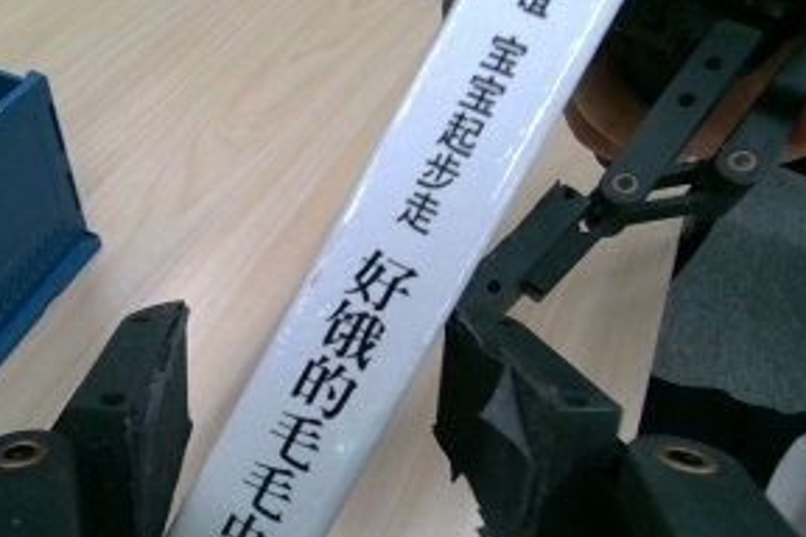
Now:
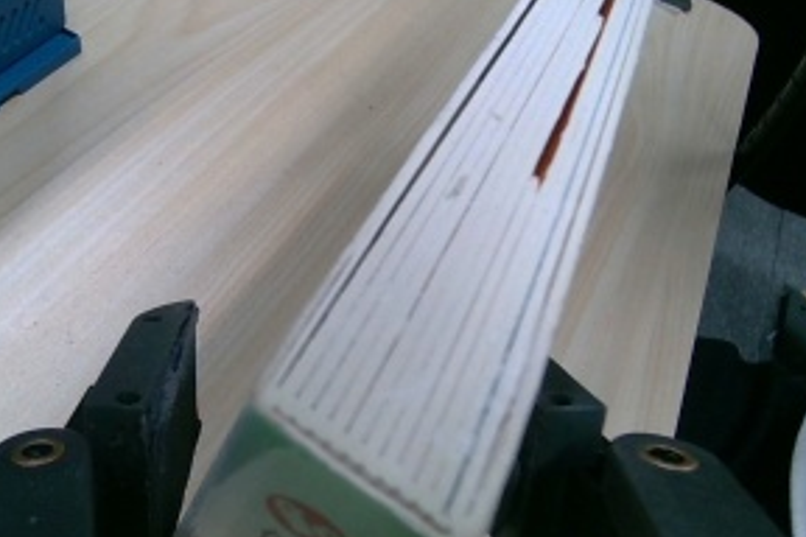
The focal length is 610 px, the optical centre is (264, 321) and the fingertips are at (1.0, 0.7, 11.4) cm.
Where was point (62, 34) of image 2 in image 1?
[85, 237]
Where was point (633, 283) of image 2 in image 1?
[591, 351]
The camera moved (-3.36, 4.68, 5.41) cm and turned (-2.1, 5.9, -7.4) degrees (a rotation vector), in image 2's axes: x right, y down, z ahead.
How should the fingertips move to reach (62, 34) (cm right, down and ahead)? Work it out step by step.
Match in image 1: (85, 237)
Lens distortion: small
Corrected for the turn = (85, 237) rotated by (2.1, -5.9, 7.4) degrees = (28, 183)
Parallax in y = 183 − 34 = 149 px
Pixels from centre = 183 − 321 = -138 px
Depth = (focal length × move down − pixels from centre × move ahead) / parallax = (610 × 4.68 − (-138) × 5.41) / 149 = (2854.8 − (-746.58)) / 149 = 3601.38 / 149 = 24.2 cm
Right of the camera = (x − centre x) × depth / focal length = (62 − 264) × 24.2 / 610 = -8.0 cm
Down from the camera = (y − centre y) × depth / focal length = (34 − 321) × 24.2 / 610 = -11.4 cm
From the fingertips = (right, down, depth) − fingertips = (-8.0, -11.4, 24.2) − (1.0, 0.7, 11.4) = (-9.0, -12.1, 12.8) cm
Between the fingers? no
